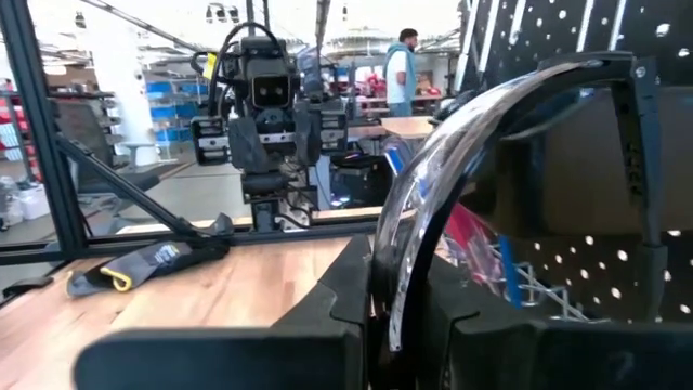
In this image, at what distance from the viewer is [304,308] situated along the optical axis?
0.064 metres

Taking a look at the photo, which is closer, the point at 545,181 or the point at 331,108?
the point at 545,181

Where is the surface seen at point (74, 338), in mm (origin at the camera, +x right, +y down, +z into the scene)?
(-331, 179, 426)

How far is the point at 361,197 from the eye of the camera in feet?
8.961

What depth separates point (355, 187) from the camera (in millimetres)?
2721

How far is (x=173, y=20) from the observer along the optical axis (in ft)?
13.572

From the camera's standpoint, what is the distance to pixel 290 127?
0.426 m

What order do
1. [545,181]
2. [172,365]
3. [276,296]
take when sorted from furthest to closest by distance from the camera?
[276,296] → [545,181] → [172,365]

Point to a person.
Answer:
(409, 70)

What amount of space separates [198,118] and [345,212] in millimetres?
513

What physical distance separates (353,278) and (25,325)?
592mm

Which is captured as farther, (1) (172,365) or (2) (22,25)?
(2) (22,25)

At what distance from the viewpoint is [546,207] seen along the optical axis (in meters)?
0.134

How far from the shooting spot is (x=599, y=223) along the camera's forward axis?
13.7cm

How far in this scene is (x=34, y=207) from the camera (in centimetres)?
334.2

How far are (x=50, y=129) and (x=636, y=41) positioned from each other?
0.795 meters

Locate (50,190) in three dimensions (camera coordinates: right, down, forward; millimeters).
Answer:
(-534, -4, 632)

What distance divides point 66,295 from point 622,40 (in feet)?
2.352
